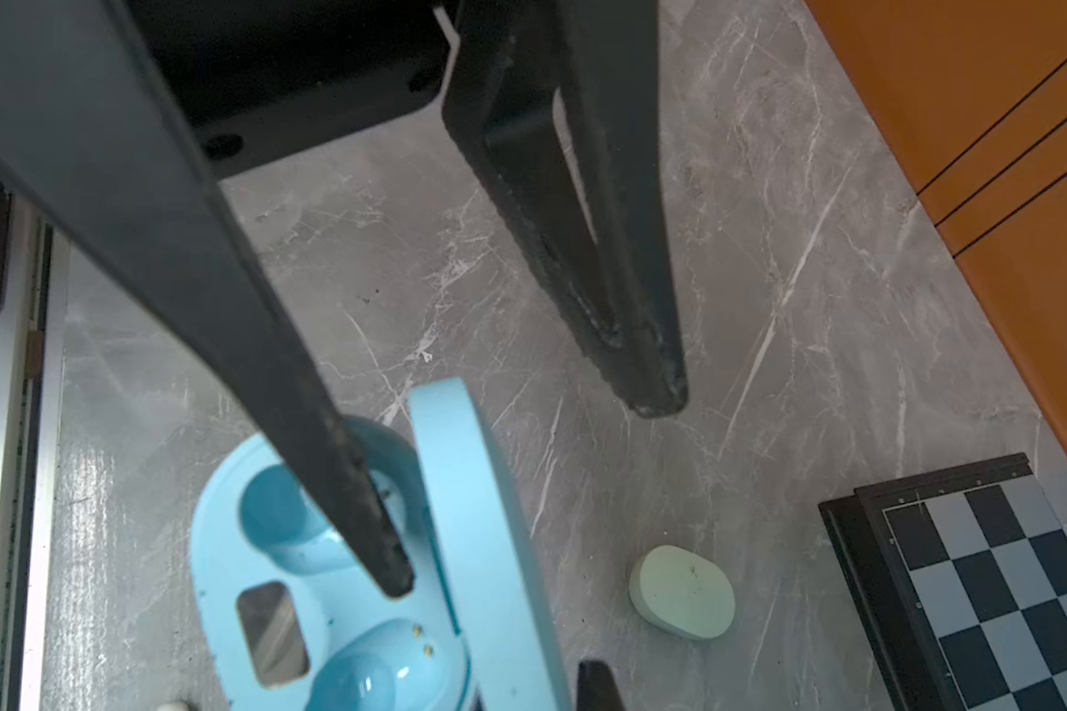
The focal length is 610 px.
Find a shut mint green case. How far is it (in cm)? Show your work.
Location: (681, 594)
Edges: (631, 571), (734, 615)
Size in pixels = √((734 - 631)² + (615 - 571)²) = 112 px
True size ≈ 6.4 cm
Distance from the camera = focal length · true size / size in pixels = 610 · 6.4 / 112 = 34.9 cm
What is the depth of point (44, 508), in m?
0.307
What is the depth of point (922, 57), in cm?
61.4
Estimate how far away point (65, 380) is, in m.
0.333
